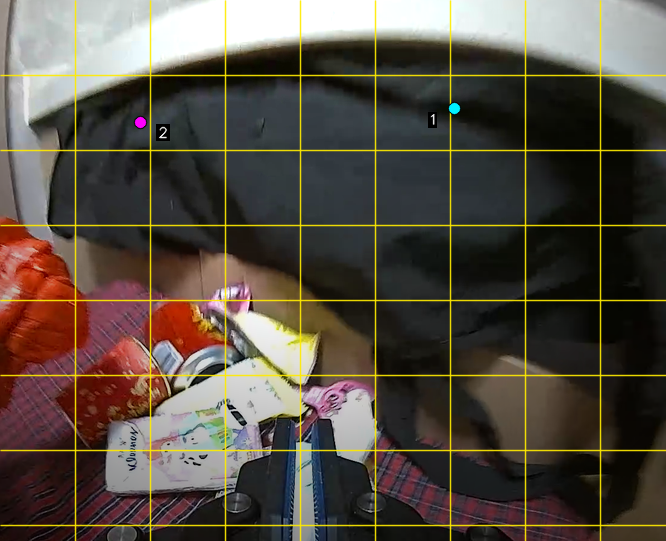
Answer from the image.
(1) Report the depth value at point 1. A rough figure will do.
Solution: 0.18 m
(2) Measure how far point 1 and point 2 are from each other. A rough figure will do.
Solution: 0.30 m
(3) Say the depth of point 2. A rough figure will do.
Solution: 0.32 m
